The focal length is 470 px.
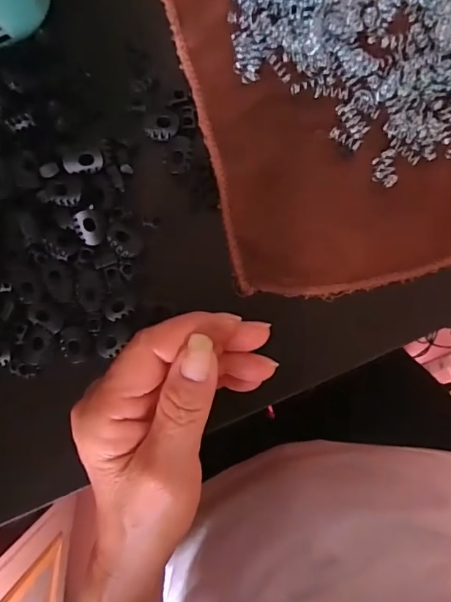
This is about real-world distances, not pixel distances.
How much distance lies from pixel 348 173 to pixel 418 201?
0.043 metres

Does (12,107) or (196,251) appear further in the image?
(196,251)

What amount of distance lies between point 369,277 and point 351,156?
0.228 ft

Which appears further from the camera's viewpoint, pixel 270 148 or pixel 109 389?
pixel 270 148

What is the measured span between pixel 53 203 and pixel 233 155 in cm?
10.5

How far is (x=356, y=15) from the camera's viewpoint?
0.856 feet

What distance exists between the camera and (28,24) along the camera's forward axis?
25.6 centimetres

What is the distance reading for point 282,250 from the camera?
266 mm

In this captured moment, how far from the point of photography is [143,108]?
0.266 m

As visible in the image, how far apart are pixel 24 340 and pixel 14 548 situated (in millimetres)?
540

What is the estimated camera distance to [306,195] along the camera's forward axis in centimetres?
26.4

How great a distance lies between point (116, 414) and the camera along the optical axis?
0.650ft

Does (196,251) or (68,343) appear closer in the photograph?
(68,343)

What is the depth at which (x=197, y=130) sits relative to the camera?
26.7cm

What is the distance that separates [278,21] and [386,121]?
8.3cm

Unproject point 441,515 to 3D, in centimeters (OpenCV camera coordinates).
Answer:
(15.0, 14.9, 32.4)

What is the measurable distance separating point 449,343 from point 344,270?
0.757m

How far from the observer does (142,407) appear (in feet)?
0.666

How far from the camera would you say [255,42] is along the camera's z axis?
0.264 m

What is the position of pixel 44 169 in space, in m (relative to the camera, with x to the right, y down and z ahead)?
(-0.099, -0.072, 0.256)

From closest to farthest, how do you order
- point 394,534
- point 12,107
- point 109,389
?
point 109,389 < point 12,107 < point 394,534

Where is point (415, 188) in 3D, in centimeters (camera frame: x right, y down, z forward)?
(10.7, -6.3, 26.2)

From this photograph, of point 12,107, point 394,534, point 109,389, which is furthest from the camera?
point 394,534
